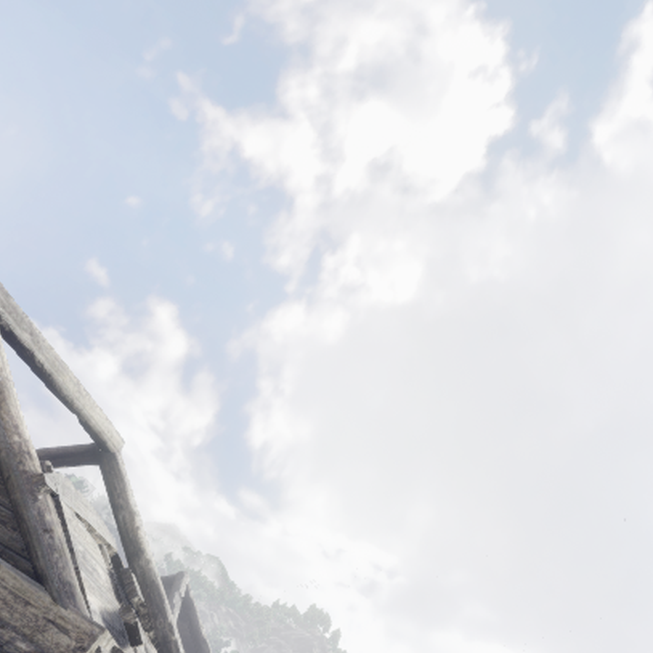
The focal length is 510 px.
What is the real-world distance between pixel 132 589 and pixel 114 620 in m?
0.86

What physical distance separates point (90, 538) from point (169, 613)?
335 centimetres

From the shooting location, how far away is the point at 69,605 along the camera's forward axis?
17.6 ft

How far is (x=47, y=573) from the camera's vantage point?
219 inches

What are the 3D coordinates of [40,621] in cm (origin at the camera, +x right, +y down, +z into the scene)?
(-268, 285, 524)

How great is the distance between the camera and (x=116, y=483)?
10.9 meters

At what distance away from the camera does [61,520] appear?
6083 millimetres

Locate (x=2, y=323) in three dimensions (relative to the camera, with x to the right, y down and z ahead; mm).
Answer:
(-4708, -24, 8247)

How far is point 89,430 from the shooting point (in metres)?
10.7

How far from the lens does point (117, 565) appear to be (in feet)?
26.0

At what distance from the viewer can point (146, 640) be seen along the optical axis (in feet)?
25.1

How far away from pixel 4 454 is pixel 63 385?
342 cm

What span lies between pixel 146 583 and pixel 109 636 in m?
4.73

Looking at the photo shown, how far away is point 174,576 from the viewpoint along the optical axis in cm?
1838

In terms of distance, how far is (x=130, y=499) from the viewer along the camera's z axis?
10.8 meters

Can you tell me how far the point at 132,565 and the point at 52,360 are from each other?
160 inches

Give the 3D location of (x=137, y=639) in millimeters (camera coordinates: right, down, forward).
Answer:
(-2106, 3596, 6118)
